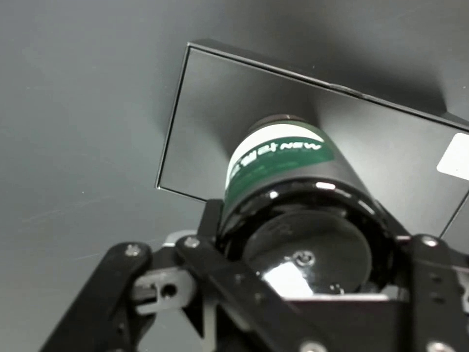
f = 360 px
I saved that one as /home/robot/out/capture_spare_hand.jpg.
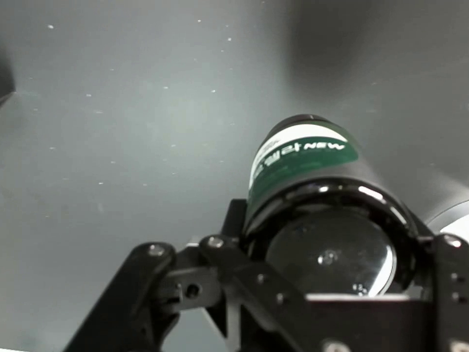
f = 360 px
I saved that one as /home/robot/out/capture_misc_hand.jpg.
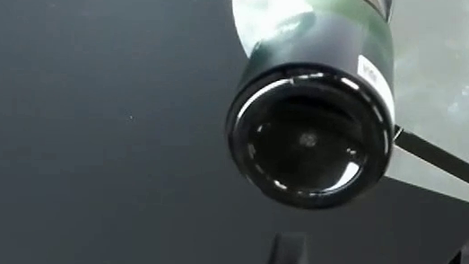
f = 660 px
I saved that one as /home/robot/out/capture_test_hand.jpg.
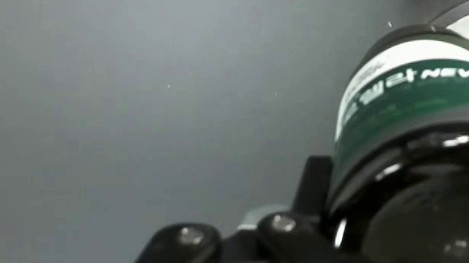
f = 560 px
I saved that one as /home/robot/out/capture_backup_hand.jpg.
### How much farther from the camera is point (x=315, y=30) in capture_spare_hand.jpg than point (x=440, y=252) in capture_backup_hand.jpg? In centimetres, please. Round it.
15 centimeters

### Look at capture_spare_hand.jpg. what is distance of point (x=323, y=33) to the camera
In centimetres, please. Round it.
28 centimeters

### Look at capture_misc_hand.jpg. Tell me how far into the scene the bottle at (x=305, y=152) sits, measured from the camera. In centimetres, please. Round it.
16 centimeters

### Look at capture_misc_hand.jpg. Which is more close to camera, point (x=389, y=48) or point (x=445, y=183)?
point (x=389, y=48)

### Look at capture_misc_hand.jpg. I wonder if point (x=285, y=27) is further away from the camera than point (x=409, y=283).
yes

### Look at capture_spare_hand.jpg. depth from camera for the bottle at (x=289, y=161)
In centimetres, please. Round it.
14 centimeters

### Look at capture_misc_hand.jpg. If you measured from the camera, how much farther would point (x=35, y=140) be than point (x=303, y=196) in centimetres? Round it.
23 centimeters

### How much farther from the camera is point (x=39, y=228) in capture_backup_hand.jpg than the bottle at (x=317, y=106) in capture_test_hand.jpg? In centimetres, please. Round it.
18 centimeters

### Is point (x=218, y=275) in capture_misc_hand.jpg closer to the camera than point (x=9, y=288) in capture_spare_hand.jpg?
yes

